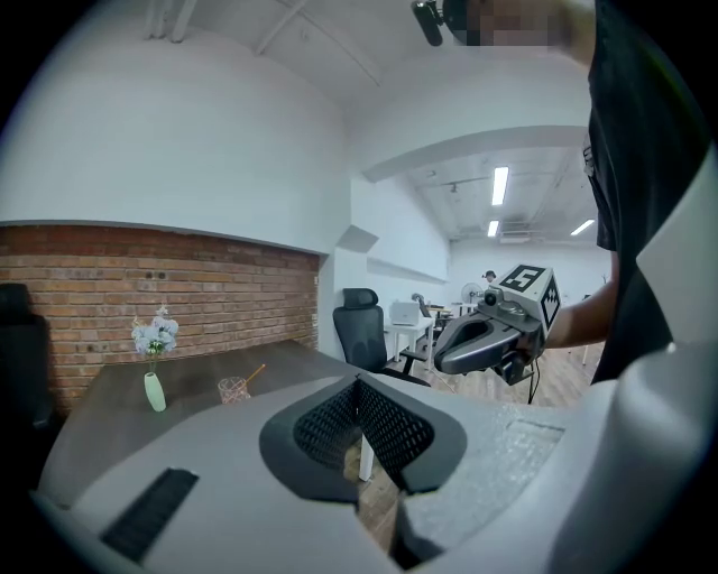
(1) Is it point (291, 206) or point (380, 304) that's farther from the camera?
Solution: point (380, 304)
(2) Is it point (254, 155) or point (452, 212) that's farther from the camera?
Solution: point (452, 212)
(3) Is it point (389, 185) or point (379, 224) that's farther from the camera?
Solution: point (389, 185)
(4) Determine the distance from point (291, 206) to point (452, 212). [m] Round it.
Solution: approximately 4.4 metres
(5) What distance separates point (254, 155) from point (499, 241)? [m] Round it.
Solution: approximately 6.7 metres
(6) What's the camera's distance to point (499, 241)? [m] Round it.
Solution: approximately 4.7 metres
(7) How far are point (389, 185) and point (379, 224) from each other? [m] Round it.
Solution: approximately 1.3 metres
